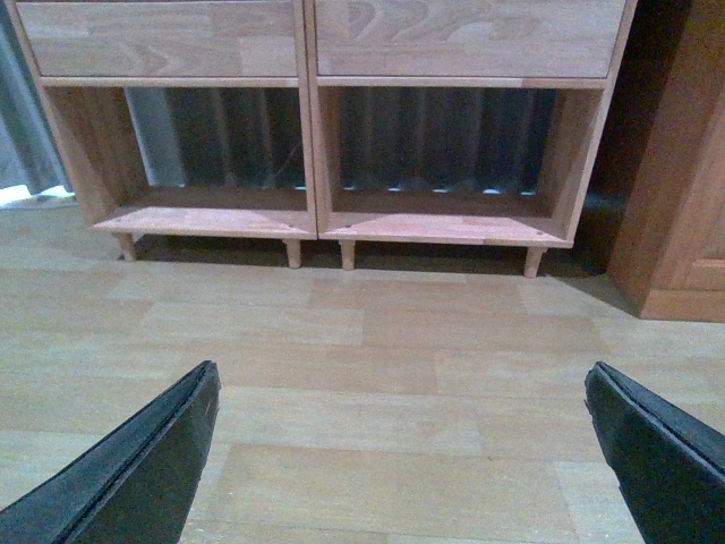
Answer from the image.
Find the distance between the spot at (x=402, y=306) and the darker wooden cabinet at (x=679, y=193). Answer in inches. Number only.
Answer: 22.9
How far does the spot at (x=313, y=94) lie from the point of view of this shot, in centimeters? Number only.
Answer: 90.9
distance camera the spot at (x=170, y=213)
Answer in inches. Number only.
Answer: 47.5
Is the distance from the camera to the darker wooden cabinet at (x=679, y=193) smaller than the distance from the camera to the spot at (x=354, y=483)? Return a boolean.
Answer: false
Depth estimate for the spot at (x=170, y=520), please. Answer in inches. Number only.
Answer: 3.2
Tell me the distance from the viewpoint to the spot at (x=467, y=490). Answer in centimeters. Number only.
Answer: 64.5
